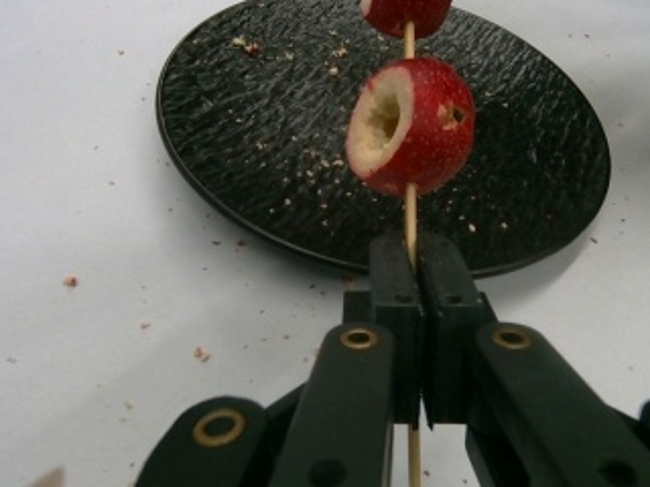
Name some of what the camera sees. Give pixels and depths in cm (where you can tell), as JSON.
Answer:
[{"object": "thin wooden skewer", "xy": [411, 218]}, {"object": "plate", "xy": [238, 122], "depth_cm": 19.7}]

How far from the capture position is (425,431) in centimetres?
13.3

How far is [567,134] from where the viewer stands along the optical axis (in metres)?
0.21

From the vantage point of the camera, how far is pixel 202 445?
0.06 m

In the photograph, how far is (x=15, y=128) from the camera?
0.20 meters

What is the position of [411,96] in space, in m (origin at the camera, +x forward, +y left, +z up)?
(0.085, -0.017, 0.029)

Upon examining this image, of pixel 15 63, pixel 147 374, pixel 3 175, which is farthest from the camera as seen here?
pixel 15 63

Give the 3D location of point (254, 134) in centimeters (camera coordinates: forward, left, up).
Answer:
(19.5, 3.0, 4.7)

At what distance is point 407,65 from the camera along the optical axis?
3.43 inches

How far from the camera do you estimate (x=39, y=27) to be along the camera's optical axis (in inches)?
9.93

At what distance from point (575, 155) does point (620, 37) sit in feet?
0.64

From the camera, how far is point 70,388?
13.9 cm

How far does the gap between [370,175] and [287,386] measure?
80 mm

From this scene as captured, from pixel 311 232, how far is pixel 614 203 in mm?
156

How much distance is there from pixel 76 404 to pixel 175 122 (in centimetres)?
10.7

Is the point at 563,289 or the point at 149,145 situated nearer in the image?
the point at 563,289

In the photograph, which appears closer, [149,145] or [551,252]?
[551,252]

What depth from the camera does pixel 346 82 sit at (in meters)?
0.23
